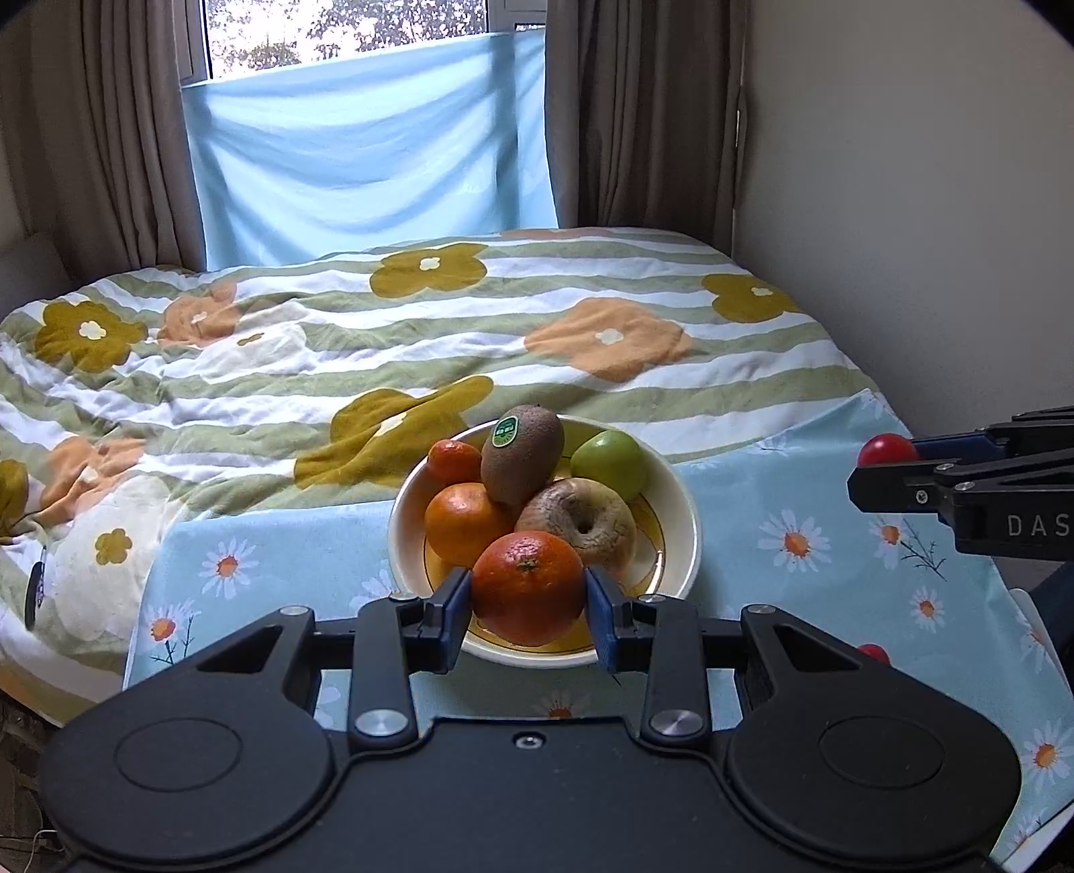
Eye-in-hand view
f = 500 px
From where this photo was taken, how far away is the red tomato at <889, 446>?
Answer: roughly 15.6 cm
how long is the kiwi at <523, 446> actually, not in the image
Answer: roughly 6.1 cm
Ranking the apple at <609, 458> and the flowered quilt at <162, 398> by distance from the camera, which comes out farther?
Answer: the flowered quilt
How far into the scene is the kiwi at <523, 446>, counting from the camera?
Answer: roughly 29.0 cm
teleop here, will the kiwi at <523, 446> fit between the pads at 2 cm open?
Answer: no
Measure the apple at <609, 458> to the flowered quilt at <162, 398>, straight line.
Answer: roughly 91.1 cm
